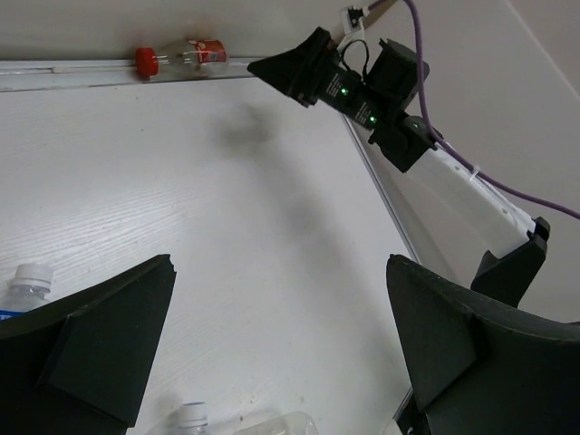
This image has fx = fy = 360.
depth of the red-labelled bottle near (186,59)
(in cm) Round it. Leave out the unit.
55
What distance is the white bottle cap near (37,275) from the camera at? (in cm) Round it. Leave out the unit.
34
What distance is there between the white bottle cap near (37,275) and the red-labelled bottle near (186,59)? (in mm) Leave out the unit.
385
